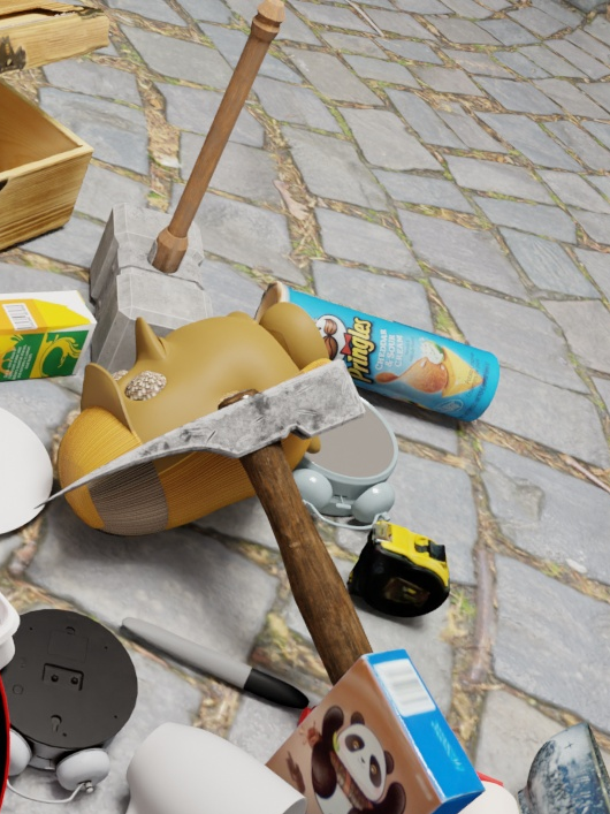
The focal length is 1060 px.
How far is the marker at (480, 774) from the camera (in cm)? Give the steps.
Edges: (300, 715), (501, 781)
Actual size parallel to the image plane ≈ 14.2 cm
Size in the image = √((501 - 300)² + (781 - 715)²) = 212 px
Depth = focal length × actual size / size in the image = 1060 × 14.2 / 212 = 71.0 cm
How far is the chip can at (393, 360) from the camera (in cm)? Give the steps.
Edges: (255, 313), (496, 392)
Actual size parallel to the image plane ≈ 23.7 cm
Size in the image = √((496 - 255)² + (392 - 313)²) = 254 px
Depth = focal length × actual size / size in the image = 1060 × 23.7 / 254 = 98.9 cm
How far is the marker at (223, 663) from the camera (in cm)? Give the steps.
Edges: (120, 625), (309, 705)
Actual size parallel to the image plane ≈ 13.9 cm
Size in the image = √((309 - 120)² + (705 - 625)²) = 205 px
Depth = focal length × actual size / size in the image = 1060 × 13.9 / 205 = 71.9 cm
